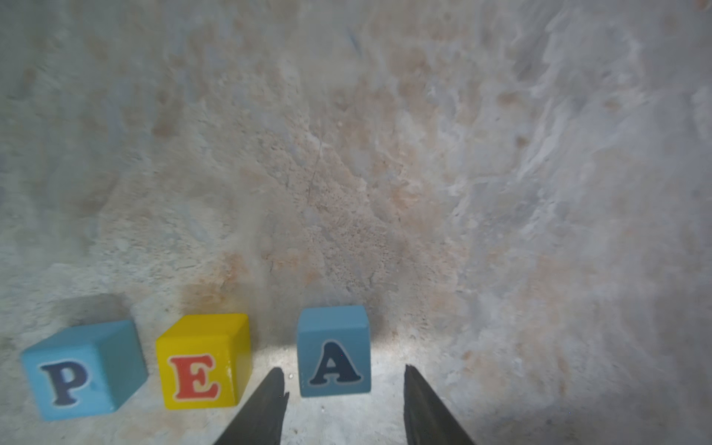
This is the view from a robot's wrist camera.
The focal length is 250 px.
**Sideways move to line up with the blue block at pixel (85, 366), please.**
98 mm to the left.

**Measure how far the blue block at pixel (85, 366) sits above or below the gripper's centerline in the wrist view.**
4 mm up.

